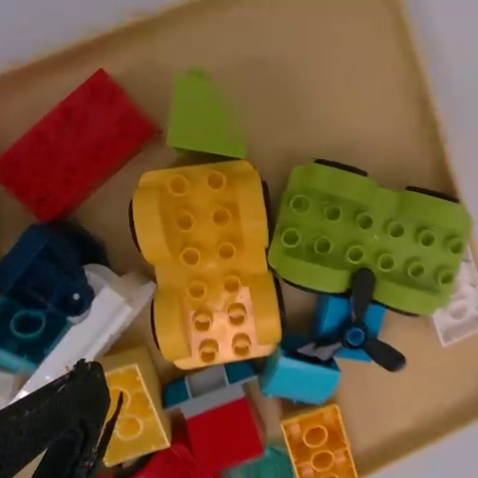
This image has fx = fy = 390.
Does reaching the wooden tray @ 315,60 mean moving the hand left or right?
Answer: right
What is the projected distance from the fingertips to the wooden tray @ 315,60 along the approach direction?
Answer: approx. 5.5 in
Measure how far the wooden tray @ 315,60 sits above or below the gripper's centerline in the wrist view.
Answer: up by 2.7 in
